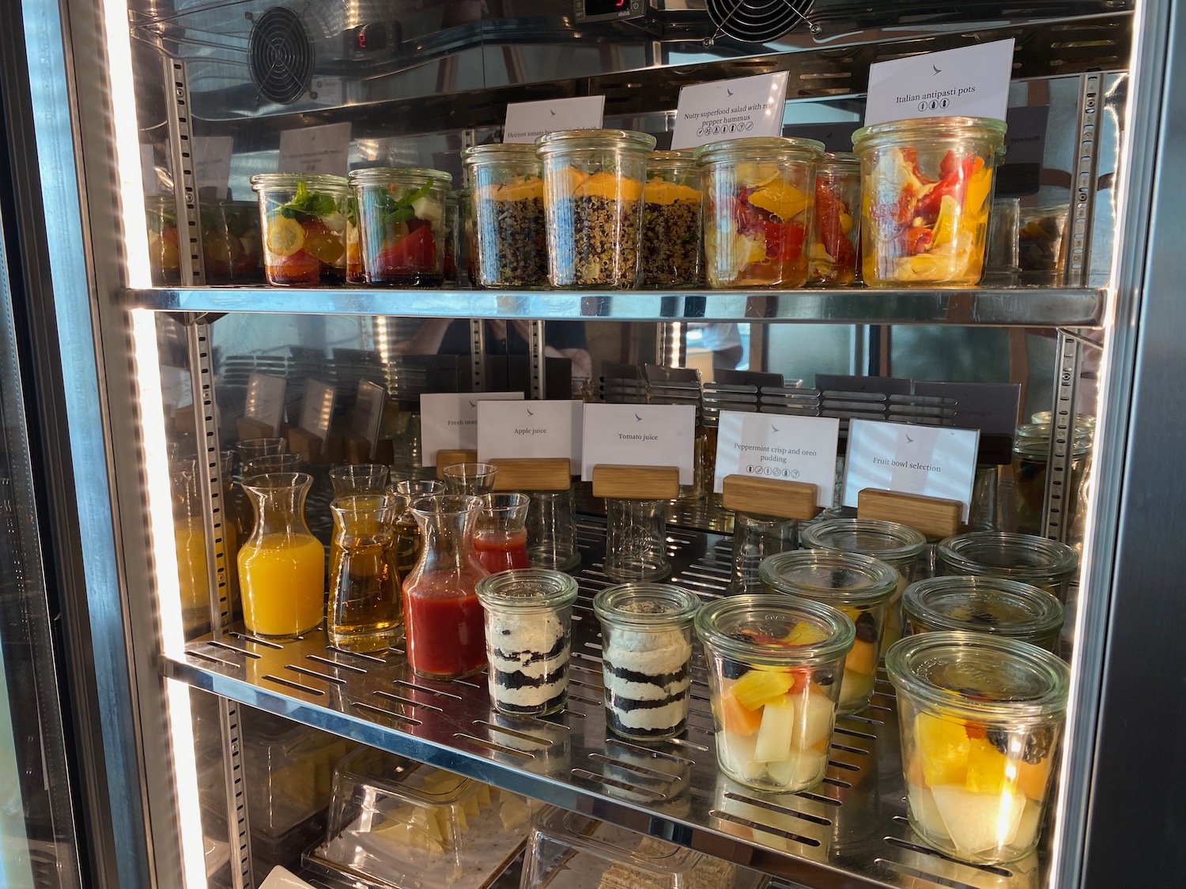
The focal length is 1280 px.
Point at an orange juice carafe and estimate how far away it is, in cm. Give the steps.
Pixel: (281, 559)
Edges: (279, 473), (282, 637)
Apparent size = √((282 - 279)² + (637 - 473)²) = 164 px
True size ≈ 13.1 cm
Depth = focal length × true size / apparent size = 1280 × 13.1 / 164 = 102.2 cm
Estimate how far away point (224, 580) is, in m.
1.05
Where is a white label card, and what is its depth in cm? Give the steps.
Pixel: (942, 84)
Edges: (868, 97), (1012, 73)
Apparent size = √((1012 - 868)² + (97 - 73)²) = 146 px
True size ≈ 9.6 cm
Depth = focal length × true size / apparent size = 1280 × 9.6 / 146 = 84.2 cm
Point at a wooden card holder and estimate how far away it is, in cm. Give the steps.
Pixel: (911, 511)
Edges: (856, 500), (958, 521)
Apparent size = √((958 - 856)² + (521 - 500)²) = 104 px
True size ≈ 7.9 cm
Depth = focal length × true size / apparent size = 1280 × 7.9 / 104 = 97.2 cm
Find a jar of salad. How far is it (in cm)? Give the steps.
Pixel: (927, 198)
Edges: (906, 284), (946, 118)
Apparent size = √((946 - 906)² + (284 - 118)²) = 171 px
True size ≈ 10.1 cm
Depth = focal length × true size / apparent size = 1280 × 10.1 / 171 = 75.6 cm
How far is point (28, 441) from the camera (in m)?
0.98
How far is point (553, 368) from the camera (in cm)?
124.9
